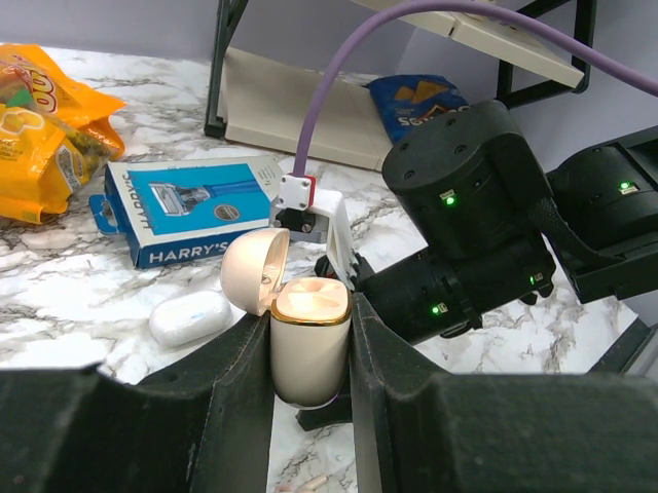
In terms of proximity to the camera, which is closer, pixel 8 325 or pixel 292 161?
pixel 8 325

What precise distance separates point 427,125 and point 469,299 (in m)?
0.106

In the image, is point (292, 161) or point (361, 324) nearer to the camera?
point (361, 324)

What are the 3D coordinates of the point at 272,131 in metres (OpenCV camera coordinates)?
(-0.080, -0.163, 0.549)

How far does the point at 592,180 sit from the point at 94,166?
16.27 inches

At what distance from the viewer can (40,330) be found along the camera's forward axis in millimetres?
300

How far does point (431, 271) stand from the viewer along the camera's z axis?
0.249m

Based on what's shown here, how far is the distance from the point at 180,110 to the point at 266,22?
0.256 m

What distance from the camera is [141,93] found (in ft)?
1.778

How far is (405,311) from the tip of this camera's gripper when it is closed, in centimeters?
11.9

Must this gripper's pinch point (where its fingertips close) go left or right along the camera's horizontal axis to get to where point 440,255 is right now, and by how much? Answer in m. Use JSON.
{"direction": "right", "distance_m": 0.071}

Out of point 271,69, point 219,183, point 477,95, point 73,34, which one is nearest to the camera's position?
point 219,183

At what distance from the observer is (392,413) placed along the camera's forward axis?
1.78 inches

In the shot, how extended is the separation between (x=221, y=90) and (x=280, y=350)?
57.6 cm

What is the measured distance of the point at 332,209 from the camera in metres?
0.248

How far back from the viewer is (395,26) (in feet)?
2.807

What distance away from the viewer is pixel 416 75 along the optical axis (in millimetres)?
791

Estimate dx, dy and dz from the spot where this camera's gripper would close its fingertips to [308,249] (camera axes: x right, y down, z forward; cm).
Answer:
(-2.0, -2.1, 31.5)

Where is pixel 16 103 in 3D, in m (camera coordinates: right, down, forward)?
(-0.262, -0.124, 0.332)

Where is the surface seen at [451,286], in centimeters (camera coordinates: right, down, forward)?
(7.2, 2.1, 24.1)

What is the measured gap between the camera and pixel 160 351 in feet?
1.059

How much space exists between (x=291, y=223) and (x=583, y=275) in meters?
0.166

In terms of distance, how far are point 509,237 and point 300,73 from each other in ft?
1.981

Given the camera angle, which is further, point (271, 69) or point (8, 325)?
point (271, 69)

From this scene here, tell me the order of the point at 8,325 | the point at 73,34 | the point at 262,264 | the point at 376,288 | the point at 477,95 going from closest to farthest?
the point at 262,264 < the point at 376,288 < the point at 8,325 < the point at 73,34 < the point at 477,95

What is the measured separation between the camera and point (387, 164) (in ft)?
0.729

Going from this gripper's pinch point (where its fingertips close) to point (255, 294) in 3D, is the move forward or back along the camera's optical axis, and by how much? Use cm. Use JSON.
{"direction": "back", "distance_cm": 4.5}
